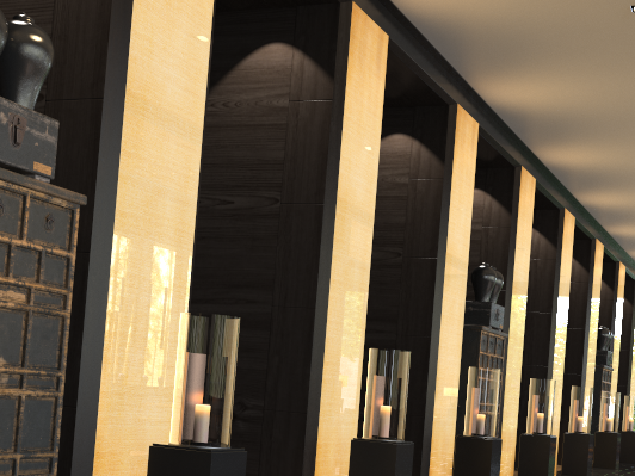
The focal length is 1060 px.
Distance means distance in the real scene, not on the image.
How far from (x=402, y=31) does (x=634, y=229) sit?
10866 mm

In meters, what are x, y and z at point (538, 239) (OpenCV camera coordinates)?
(3.48, 0.03, 16.67)

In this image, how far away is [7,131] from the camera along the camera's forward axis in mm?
4925

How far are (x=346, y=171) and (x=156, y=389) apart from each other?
3.15 m

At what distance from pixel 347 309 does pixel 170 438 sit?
3.21 meters

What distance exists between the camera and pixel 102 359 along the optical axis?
5711 mm

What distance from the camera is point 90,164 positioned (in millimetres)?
5804

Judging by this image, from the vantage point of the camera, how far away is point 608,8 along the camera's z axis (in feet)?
29.7

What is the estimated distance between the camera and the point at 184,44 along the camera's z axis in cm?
647

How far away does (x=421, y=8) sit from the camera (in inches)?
371

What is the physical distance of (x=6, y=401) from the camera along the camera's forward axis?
4949mm

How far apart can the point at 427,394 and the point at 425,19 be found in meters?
3.77

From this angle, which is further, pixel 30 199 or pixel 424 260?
pixel 424 260

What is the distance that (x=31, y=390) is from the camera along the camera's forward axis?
16.7ft

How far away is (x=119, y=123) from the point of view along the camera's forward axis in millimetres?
5887

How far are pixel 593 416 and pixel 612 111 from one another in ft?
31.7

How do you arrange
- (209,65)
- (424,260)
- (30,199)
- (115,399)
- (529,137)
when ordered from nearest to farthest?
1. (30,199)
2. (115,399)
3. (209,65)
4. (424,260)
5. (529,137)

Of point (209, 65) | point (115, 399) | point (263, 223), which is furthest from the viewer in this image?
point (263, 223)

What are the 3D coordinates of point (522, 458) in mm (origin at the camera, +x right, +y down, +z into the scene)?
(2689, 2889, 13611)

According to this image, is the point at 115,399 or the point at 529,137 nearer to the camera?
the point at 115,399

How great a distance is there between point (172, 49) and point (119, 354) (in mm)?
1826

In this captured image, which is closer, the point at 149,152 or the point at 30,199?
the point at 30,199

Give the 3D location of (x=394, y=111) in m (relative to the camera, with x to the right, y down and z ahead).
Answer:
(0.83, -1.35, 11.60)
